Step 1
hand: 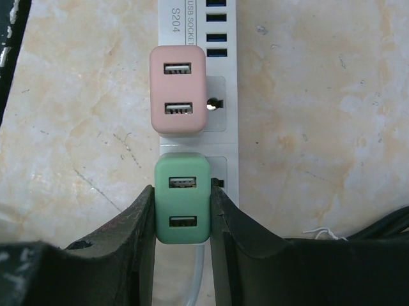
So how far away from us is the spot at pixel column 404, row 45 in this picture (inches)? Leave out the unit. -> 8.2
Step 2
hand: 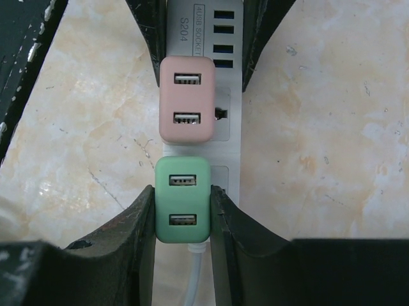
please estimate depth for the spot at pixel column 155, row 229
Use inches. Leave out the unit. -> 5.1
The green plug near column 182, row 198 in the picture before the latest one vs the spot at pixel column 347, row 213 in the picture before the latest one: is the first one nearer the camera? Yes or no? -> yes
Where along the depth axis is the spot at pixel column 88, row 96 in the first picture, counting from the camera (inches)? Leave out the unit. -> 7.8
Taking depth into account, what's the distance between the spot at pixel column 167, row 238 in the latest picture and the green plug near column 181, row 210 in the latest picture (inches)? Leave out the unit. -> 0.6
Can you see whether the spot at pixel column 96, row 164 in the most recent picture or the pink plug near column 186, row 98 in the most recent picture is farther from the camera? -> spot at pixel column 96, row 164 in the most recent picture
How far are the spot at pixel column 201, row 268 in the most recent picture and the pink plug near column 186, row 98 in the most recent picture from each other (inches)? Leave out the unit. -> 5.3
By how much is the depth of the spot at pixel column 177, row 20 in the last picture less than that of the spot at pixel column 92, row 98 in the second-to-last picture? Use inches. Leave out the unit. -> 1.1
